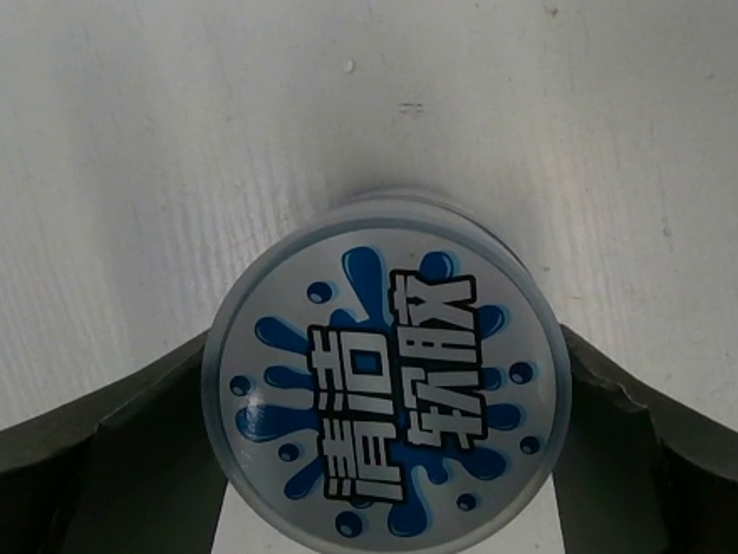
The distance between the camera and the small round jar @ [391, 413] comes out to 10.8 cm.
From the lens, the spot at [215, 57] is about 17.9 cm away.
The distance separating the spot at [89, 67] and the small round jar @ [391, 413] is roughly 13.5 cm.
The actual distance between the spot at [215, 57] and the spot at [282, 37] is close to 1.9 cm.
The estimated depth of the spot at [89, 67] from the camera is 18.3 cm.
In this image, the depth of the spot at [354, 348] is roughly 10.7 cm.
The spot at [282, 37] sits 17.6 cm from the camera.
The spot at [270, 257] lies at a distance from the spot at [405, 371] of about 2.8 cm.
